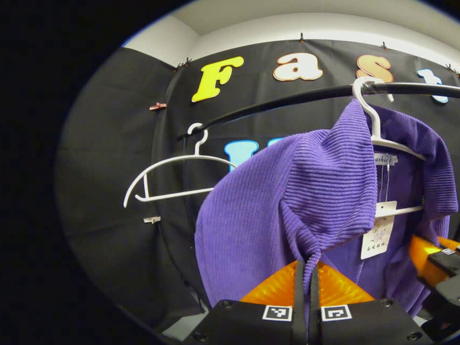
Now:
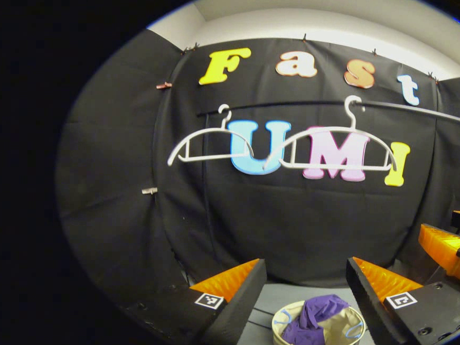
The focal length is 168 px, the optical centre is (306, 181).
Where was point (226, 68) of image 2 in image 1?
[218, 81]
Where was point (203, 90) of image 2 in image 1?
[197, 108]
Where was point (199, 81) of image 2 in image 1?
[192, 99]
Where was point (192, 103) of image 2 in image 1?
[187, 123]
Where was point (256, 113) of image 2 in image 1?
[255, 131]
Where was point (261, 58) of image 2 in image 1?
[256, 66]
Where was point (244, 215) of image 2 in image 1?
hidden
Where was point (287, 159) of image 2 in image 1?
hidden
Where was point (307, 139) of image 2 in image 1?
hidden
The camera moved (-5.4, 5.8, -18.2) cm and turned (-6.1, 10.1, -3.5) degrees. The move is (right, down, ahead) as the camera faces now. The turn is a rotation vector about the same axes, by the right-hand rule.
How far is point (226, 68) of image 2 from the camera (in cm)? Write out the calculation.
Same point in image 1: (218, 81)
Lens distortion: too large to triangulate
Depth by eye ≈ 66.3 cm
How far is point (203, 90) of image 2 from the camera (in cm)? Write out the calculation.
Same point in image 1: (197, 108)
Lens distortion: too large to triangulate
Depth by eye ≈ 67.1 cm
